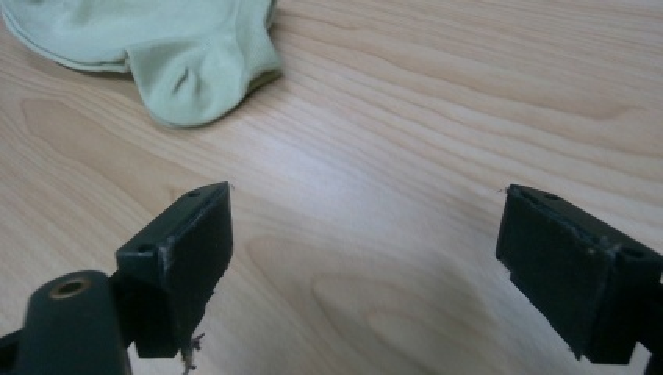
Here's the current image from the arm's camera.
- Is the spot at pixel column 316, row 285 farther from the camera than the spot at pixel column 77, row 211, or is it the other way around?
- the spot at pixel column 77, row 211
- How far is it from the spot at pixel column 557, row 283 over to the sock at column 158, row 53 in meters?
- 0.189m
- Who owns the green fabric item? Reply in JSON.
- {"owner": null, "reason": "can't tell from the photo"}
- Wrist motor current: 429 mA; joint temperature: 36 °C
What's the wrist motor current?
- 429 mA
- camera to the sock at column 158, row 53 distance pls
Measure in meters.
- 0.171m
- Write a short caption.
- A pale green sock lies on a wood-grain surface beyond two black gripper fingers.
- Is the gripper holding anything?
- No, there is nothing between its fingers.
